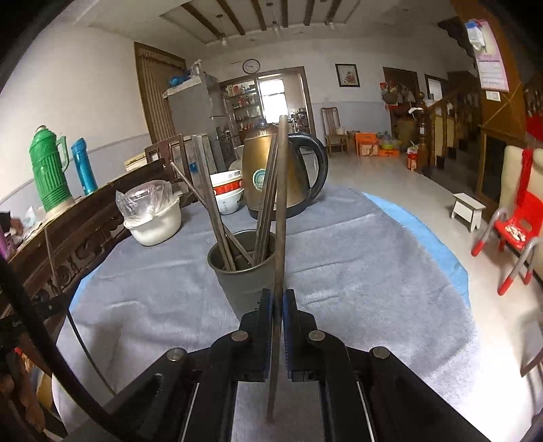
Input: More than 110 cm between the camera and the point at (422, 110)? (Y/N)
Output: Y
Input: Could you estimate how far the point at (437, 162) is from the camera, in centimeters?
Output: 213.2 cm
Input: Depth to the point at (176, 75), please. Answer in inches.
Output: 93.5 in
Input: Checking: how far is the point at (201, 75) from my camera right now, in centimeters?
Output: 205.9 cm
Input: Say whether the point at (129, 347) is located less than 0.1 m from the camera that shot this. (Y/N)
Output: N
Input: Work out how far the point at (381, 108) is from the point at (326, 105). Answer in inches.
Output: 51.1 in
